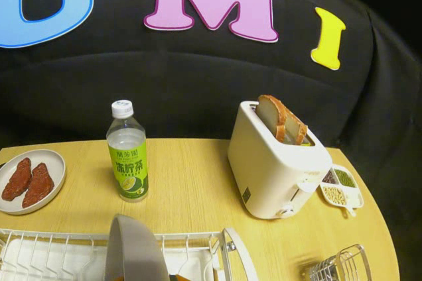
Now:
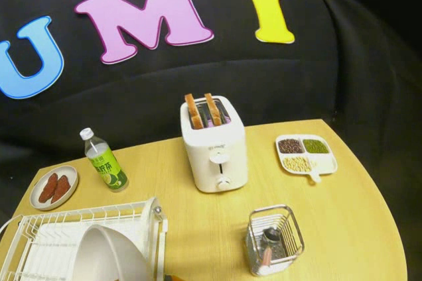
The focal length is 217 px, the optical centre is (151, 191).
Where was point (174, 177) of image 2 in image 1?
[213, 192]
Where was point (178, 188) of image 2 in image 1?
[221, 208]
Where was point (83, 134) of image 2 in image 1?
[118, 109]
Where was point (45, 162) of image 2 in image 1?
[11, 139]
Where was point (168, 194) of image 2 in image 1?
[209, 214]
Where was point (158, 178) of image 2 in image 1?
[190, 190]
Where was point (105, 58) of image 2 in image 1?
[149, 21]
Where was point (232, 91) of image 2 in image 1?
hidden
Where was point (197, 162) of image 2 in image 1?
[275, 184]
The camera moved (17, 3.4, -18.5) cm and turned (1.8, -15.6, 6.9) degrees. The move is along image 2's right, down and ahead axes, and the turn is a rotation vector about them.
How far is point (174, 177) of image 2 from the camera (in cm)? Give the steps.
Match in image 1: (213, 192)
Lens distortion: small
With the camera's turn undone = (213, 192) rotated by (-1.8, 15.6, -6.9) degrees = (284, 187)
Parallax in x = 284 − 174 = 110 px
Pixels from centre = 284 − 151 = 133 px
Depth = (focal length × move right − pixels from centre × move ahead) ÷ parallax = (217 × 17 − 133 × (-18.5)) ÷ 110 = (3689 − (-2460.5)) ÷ 110 = 6149.5 ÷ 110 = 55.9 cm
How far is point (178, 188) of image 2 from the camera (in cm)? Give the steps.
Match in image 1: (221, 208)
Lens distortion: small
With the camera's turn undone = (221, 208) rotated by (-1.8, 15.6, -6.9) degrees = (297, 204)
Parallax in x = 297 − 178 = 119 px
Pixels from centre = 297 − 151 = 146 px
Depth = (focal length × move right − pixels from centre × move ahead) ÷ parallax = (217 × 17 − 146 × (-18.5)) ÷ 119 = (3689 − (-2701)) ÷ 119 = 6390 ÷ 119 = 53.7 cm
